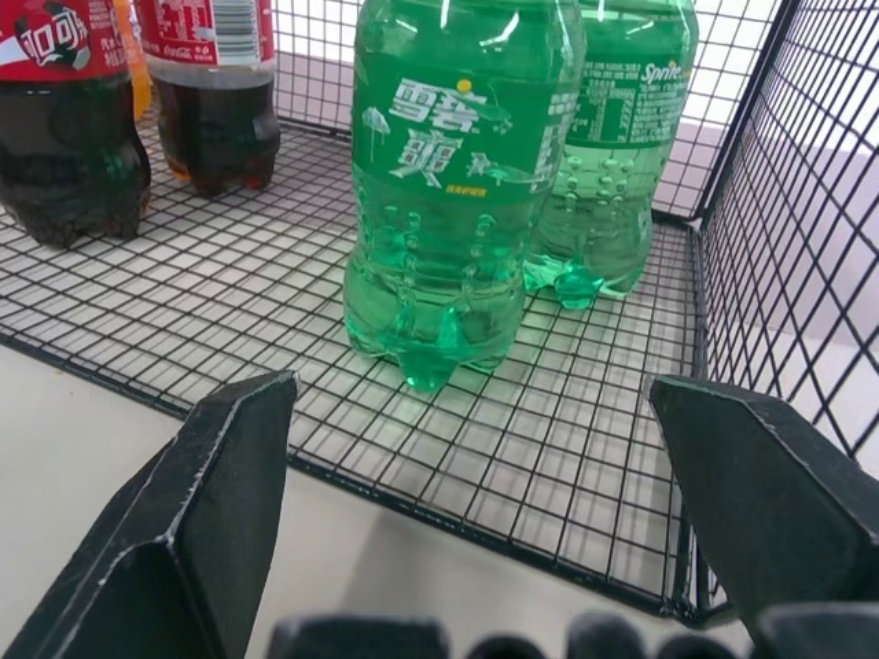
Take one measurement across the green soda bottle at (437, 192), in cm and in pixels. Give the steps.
Actual size ≈ 5.7 cm
Endpoints: (353, 189), (544, 198)
Size in pixels = √((544 − 353)² + (198 − 189)²) = 191 px
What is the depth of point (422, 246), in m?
0.16
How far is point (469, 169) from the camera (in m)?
0.14
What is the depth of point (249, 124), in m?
0.30
